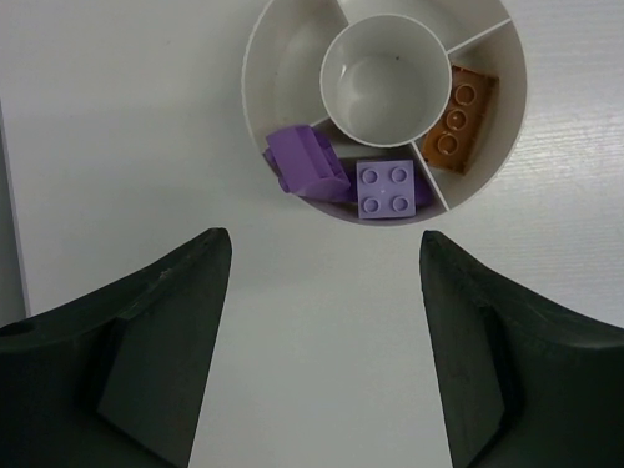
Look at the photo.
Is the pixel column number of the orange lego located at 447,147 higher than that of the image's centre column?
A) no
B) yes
B
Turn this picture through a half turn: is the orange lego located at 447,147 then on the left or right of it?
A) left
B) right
A
